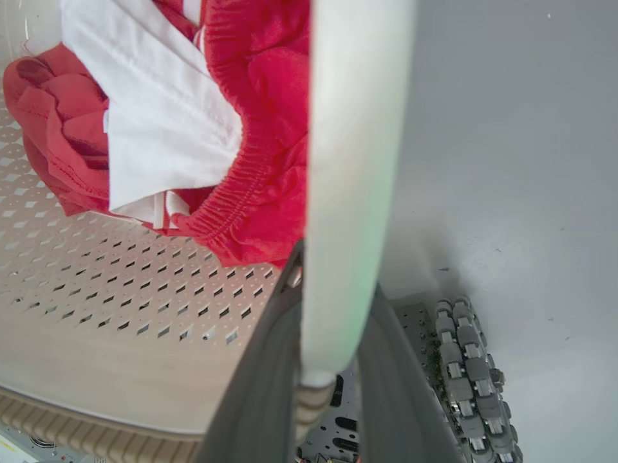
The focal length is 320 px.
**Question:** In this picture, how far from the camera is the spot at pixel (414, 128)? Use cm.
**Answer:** 19.7 centimetres

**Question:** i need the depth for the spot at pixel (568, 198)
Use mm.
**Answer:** 183 millimetres

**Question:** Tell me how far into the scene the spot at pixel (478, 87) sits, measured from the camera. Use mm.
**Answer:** 175 millimetres

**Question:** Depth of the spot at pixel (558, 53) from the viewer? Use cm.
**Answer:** 15.8 centimetres

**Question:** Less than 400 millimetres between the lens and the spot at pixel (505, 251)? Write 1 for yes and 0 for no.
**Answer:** 1

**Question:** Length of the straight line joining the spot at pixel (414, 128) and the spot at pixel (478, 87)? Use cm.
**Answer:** 4.1 centimetres

